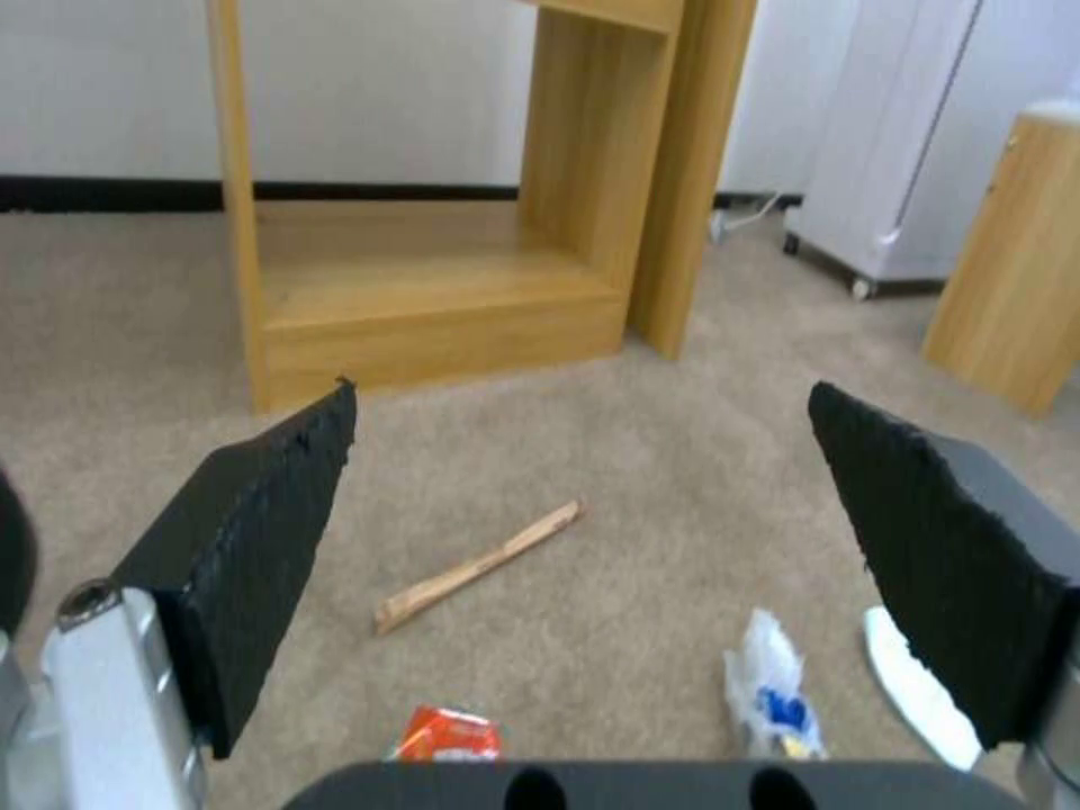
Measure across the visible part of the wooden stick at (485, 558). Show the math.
True size ~ 25.9 cm
Opposite edges: (376, 622), (581, 502)
Size in pixels = sqrt((581 - 376)**2 + (622 - 502)**2) = 238 px
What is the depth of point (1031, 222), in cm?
107.0
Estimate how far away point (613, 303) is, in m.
0.934
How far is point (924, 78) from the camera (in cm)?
130.8
